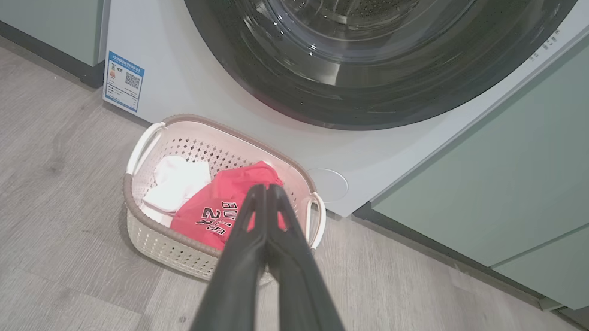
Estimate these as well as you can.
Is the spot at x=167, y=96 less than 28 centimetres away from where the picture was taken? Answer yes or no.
no
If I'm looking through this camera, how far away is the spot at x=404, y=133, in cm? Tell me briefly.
The camera sees the spot at x=404, y=133 at a depth of 54.9 centimetres.
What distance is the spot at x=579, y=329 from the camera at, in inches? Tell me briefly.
The distance between the lens and the spot at x=579, y=329 is 42.0 inches.
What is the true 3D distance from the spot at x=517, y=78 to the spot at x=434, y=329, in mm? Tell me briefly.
From the spot at x=517, y=78 to the spot at x=434, y=329 it is 586 millimetres.
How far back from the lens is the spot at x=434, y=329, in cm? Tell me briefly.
In camera coordinates, the spot at x=434, y=329 has a depth of 70.5 centimetres.
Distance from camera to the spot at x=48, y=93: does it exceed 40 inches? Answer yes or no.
no
